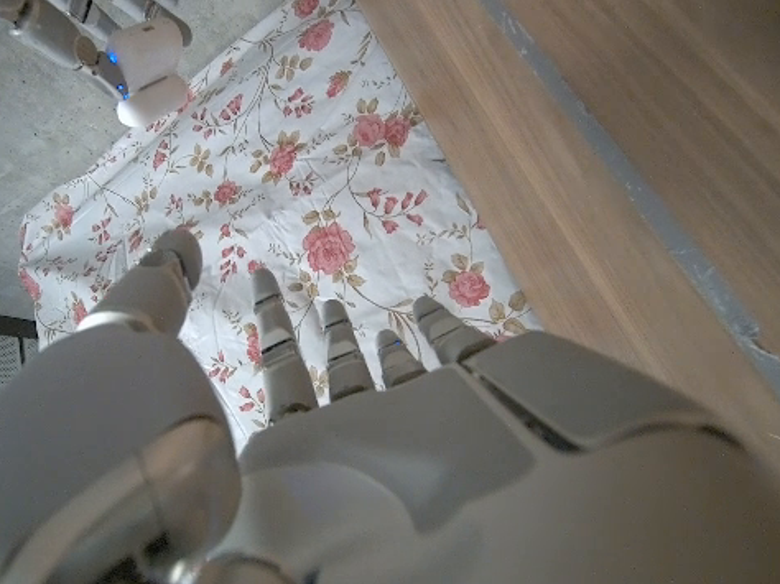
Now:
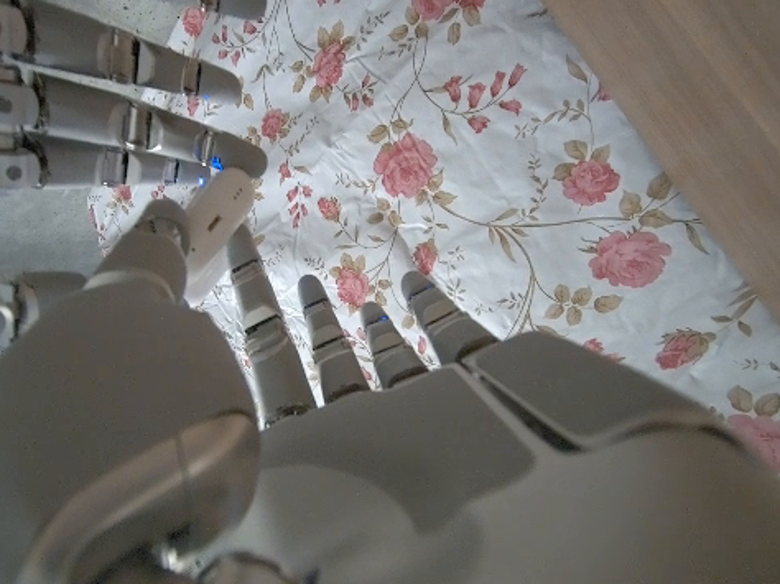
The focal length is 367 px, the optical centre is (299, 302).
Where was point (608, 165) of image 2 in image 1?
[481, 277]
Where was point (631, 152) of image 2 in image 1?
[498, 270]
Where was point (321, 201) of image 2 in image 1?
[251, 263]
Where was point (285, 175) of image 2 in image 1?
[225, 234]
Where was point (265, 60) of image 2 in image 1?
[232, 142]
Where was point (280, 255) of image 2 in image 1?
[201, 304]
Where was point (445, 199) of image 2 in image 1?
[356, 282]
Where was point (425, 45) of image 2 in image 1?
[358, 161]
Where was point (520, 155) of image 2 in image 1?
[419, 257]
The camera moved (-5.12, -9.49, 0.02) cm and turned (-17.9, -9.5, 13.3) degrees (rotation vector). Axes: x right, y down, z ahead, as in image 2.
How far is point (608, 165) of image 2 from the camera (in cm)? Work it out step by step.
In image 1: (481, 277)
Lens distortion: small, but non-square pixels can throw off triangulation
Depth ≈ 39.9 cm
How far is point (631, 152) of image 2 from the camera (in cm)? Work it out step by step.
In image 1: (498, 270)
Lens distortion: small, but non-square pixels can throw off triangulation
Depth ≈ 38.6 cm
